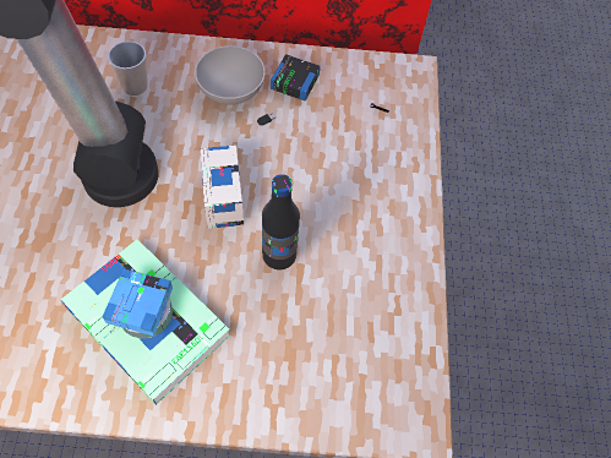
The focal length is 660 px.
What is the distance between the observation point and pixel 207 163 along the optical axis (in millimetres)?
1146

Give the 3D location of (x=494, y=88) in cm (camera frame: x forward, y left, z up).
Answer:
(255.9, -73.4, 54.6)

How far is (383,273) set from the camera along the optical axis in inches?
45.19

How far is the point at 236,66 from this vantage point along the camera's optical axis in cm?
134.0

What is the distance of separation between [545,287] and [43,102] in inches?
63.82

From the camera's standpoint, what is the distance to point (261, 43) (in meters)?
1.394

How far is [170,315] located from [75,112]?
0.344 m

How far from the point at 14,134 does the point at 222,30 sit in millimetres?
674

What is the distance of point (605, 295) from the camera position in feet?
7.067

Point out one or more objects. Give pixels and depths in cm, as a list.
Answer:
- bowl [229, 74]: 134.2 cm
- box [137, 301]: 99.9 cm
- book [161, 350]: 103.0 cm
- cup [129, 58]: 129.0 cm

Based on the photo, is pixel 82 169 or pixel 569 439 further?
pixel 569 439

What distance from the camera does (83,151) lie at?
3.512ft

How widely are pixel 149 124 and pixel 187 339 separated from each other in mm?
461

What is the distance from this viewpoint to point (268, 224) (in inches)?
40.12

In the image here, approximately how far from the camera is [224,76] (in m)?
1.339

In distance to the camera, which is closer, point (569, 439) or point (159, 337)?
point (159, 337)

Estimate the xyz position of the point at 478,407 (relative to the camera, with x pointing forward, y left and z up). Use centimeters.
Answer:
(195.9, -50.8, -52.4)
